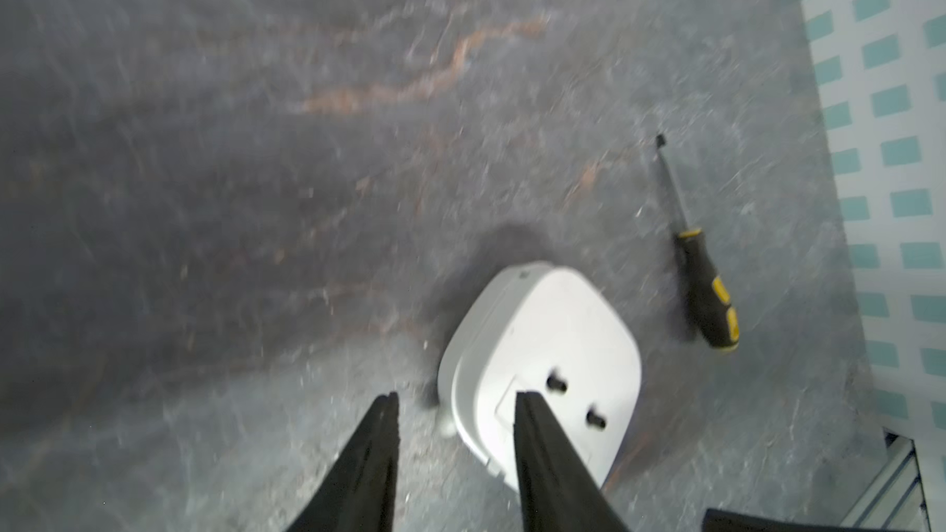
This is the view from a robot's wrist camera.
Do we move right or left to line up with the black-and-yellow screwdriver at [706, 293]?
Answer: right
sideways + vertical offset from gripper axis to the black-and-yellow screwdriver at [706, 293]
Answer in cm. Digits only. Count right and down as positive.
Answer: 19, 7
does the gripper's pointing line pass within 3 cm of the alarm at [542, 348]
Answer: No
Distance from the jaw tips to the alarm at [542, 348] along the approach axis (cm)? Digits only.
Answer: 6
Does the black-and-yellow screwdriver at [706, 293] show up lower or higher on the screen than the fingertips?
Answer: Higher
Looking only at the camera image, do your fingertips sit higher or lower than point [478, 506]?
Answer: Higher
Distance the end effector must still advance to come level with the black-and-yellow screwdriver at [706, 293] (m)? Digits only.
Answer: 0.14
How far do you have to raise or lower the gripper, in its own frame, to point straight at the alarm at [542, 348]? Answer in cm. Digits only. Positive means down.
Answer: 3
